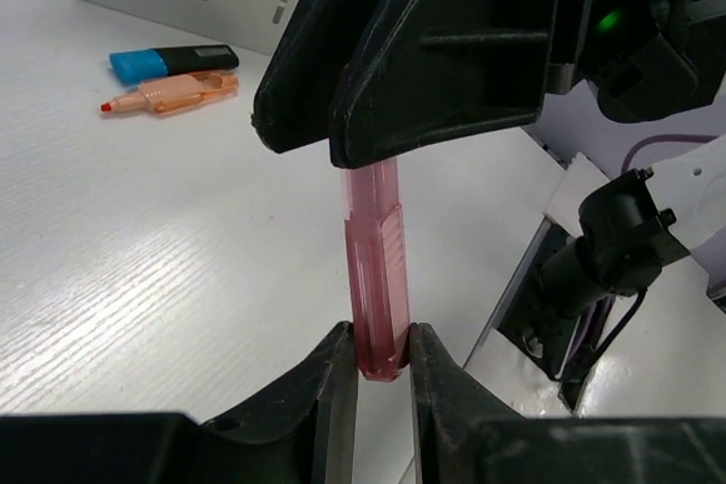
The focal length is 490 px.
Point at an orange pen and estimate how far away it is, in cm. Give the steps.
Location: (168, 95)
Edge pixels: (100, 108), (236, 81)
Apparent size = sqrt((236 - 100)**2 + (108 - 81)**2) = 139 px
Real size ~ 11.4 cm
Depth = focal length * real size / apparent size = 490 * 11.4 / 139 = 40.2 cm
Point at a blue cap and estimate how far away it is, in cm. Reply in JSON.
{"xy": [138, 65], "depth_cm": 36.6}
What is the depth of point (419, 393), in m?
0.092
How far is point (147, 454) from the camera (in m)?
0.033
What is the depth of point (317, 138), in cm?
11.8
